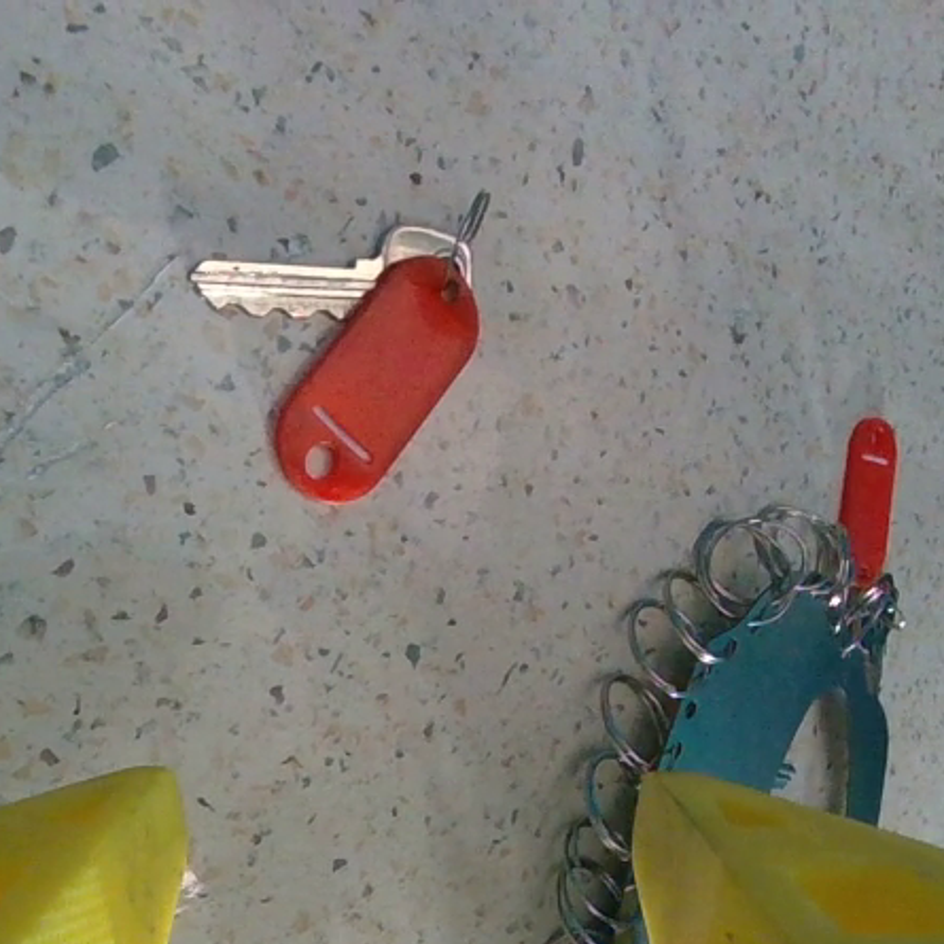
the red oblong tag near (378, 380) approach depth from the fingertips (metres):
0.068
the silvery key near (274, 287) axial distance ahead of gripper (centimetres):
6.6
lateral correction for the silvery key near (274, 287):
left
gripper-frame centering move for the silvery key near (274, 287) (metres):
left 0.022, then up 0.044
